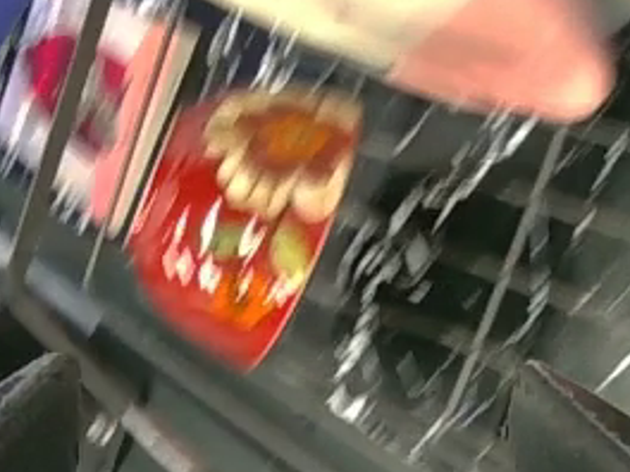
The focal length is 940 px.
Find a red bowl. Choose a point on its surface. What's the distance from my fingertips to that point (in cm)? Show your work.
Where the fingertips would meet: at (284, 377), depth: about 14.9 cm
Red bowl: at (246, 191), depth: about 32.9 cm
Ahead = object depth - fingertip depth = 32.9 - 14.9 = 18.0 cm
Right of the fingertips: about -1.5 cm
Down from the fingertips: about -4.2 cm
Total distance = sqrt(ahead^2 + right^2 + down^2) = sqrt(18.0^2 + (-1.5)^2 + (-4.2)^2) = 18.5 cm
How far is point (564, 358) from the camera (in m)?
0.353
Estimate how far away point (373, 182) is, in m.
0.436
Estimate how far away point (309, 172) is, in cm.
33.0
